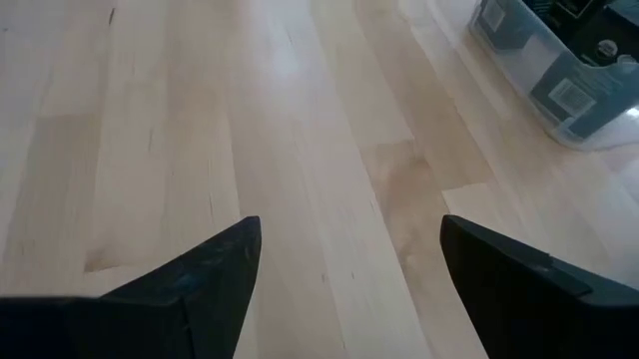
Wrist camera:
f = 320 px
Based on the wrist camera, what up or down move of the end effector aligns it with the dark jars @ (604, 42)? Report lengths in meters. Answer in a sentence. Viewed through the wrist-mounted camera, the dark jars @ (604, 42) are displaced vertically from the gripper's boresight by 0.067 metres up.
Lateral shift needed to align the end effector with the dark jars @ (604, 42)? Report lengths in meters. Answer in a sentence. The left/right gap between the gripper fingers and the dark jars @ (604, 42) measures 0.188 metres to the right.
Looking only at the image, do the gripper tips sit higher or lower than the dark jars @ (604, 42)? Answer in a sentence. The gripper tips are lower in the image.
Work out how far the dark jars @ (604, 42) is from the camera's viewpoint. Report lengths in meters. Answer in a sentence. The dark jars @ (604, 42) are at a depth of 0.223 metres.
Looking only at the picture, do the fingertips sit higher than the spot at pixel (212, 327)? Yes.
